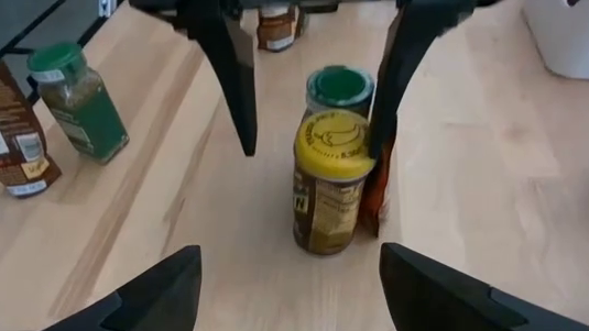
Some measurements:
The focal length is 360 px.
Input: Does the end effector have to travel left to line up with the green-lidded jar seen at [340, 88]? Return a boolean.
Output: false
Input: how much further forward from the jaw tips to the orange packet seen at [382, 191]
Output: 124 mm
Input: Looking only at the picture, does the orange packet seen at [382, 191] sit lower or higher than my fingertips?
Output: higher
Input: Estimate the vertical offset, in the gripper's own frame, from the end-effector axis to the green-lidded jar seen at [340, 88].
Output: 42 mm up
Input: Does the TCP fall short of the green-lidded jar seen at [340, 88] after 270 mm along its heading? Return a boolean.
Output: false
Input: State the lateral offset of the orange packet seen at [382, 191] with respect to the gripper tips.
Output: 73 mm right
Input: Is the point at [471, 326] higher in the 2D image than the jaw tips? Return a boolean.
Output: false
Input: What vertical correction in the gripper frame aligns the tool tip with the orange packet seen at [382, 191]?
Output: 22 mm down
